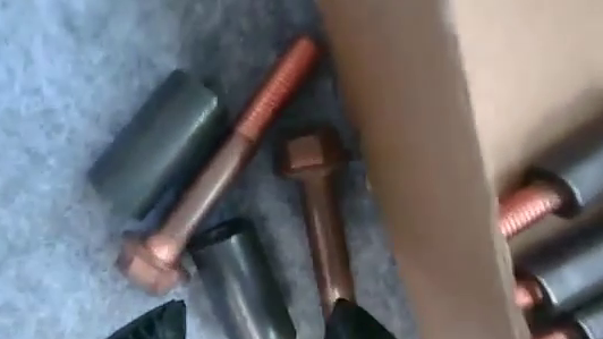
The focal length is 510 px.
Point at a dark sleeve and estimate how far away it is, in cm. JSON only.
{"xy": [243, 289], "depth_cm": 12.6}
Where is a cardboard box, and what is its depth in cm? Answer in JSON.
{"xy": [409, 170], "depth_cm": 10.5}
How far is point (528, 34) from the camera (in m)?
0.138
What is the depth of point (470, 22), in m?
0.136
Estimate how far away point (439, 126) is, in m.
0.084
